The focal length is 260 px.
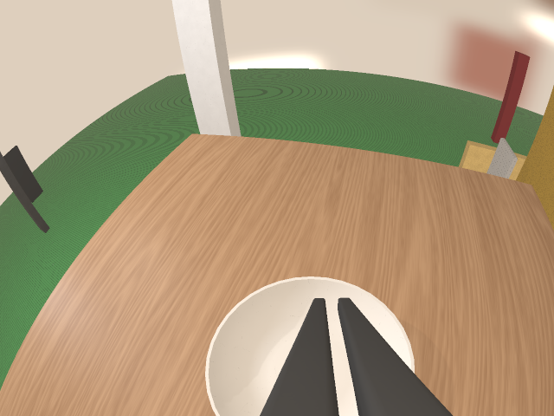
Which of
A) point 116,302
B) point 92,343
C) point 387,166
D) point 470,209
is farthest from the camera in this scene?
point 387,166

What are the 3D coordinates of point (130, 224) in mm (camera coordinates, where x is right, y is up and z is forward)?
(-243, -27, 389)

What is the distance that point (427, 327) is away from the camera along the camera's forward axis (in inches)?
8.87

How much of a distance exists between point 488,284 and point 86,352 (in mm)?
506

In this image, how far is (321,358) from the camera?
72 millimetres

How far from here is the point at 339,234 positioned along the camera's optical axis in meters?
0.333

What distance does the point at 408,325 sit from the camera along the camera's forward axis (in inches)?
9.12

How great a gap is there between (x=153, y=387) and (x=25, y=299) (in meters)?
2.137

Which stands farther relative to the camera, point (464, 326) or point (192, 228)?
point (192, 228)

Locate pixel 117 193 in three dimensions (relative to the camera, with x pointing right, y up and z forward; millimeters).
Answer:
(-1401, 123, 2017)

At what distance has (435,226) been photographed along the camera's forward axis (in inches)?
12.61

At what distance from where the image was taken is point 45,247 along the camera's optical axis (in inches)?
64.35

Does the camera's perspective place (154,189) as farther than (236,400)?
Yes

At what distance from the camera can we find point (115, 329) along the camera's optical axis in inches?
10.16

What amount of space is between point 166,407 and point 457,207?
0.463 meters

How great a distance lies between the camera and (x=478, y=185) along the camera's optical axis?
1.212 ft

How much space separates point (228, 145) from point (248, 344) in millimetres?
405
